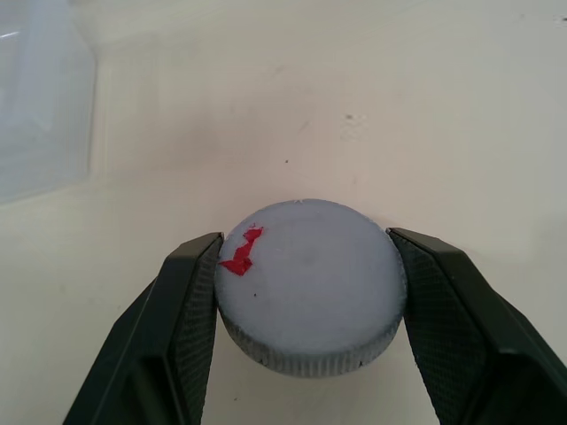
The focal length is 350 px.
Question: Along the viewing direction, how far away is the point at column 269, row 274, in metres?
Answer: about 0.084 metres

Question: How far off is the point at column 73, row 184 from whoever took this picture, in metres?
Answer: about 0.159 metres

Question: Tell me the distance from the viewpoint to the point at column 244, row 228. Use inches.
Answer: about 3.7 inches

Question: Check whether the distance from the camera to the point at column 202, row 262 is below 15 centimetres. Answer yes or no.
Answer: yes

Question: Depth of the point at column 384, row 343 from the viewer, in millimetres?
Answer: about 77 millimetres

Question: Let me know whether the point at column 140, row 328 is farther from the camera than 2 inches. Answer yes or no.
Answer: yes

